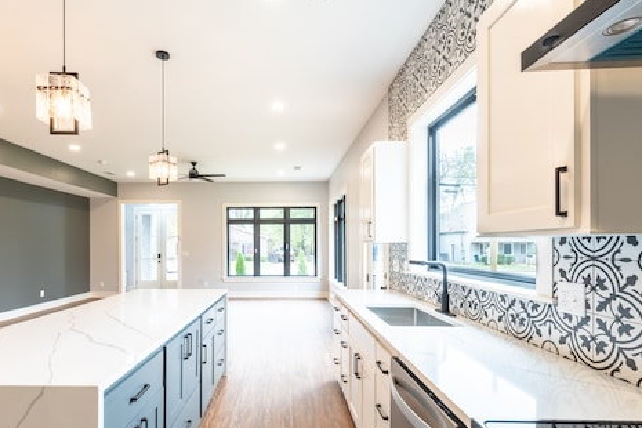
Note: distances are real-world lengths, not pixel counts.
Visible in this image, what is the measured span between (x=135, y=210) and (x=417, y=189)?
8.42 metres

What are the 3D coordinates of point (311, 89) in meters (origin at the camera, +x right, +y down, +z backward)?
(-0.14, -1.32, -3.89)

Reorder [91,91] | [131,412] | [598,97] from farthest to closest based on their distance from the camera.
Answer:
1. [91,91]
2. [131,412]
3. [598,97]

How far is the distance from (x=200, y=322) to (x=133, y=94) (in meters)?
2.76

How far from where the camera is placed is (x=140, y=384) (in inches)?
52.3

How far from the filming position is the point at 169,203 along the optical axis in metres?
8.59

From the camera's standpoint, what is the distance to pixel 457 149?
2.69m

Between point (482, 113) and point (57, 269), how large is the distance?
335 inches

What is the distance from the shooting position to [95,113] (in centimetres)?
421

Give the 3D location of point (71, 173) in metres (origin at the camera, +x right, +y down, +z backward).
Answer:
(-5.15, -0.83, -6.67)

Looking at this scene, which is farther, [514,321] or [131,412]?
[514,321]

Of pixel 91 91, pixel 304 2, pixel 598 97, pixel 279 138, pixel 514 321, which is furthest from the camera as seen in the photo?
pixel 279 138

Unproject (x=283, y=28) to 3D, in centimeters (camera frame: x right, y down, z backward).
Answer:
(-31, -141, -279)

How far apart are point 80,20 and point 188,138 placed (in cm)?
290

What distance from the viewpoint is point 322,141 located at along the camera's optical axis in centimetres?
579

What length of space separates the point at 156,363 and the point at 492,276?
1.90 m

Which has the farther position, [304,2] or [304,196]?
[304,196]

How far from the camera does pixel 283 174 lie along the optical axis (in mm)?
8262

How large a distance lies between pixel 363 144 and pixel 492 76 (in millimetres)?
3790

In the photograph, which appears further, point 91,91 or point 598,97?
point 91,91

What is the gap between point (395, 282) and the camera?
3418mm

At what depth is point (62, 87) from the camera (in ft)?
6.19

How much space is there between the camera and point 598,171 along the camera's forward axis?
974 millimetres
